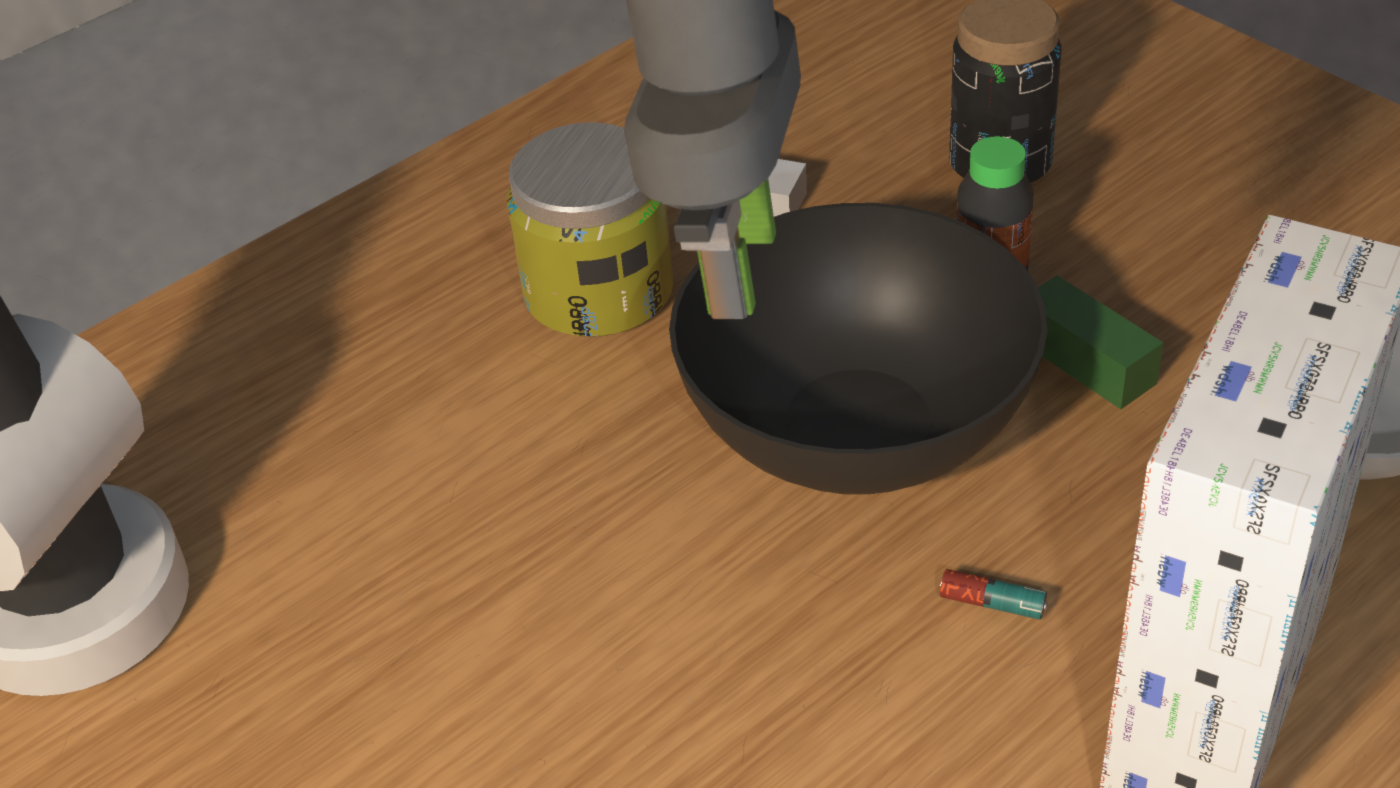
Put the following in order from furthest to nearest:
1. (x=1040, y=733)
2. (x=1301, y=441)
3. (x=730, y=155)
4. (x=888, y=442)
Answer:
1. (x=888, y=442)
2. (x=1040, y=733)
3. (x=1301, y=441)
4. (x=730, y=155)

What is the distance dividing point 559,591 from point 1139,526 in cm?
33.9

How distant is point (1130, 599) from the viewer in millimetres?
716

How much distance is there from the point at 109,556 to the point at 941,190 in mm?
539

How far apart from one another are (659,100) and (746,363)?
1.557 ft

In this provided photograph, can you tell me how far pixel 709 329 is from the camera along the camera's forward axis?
3.267 ft

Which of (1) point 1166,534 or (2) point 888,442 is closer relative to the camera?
(1) point 1166,534

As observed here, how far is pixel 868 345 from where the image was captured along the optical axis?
1.031m

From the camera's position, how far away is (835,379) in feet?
3.344

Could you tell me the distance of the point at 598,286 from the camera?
3.379ft

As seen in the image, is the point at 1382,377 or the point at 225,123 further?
the point at 225,123

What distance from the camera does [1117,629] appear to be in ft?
2.911

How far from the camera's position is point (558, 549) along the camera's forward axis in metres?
0.948

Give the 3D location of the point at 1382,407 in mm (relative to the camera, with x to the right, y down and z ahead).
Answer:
(361, 7, 976)

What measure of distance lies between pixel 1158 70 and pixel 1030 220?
0.241m

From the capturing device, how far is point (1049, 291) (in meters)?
1.020

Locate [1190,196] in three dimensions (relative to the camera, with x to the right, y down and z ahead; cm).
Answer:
(29.8, -12.0, 112.0)
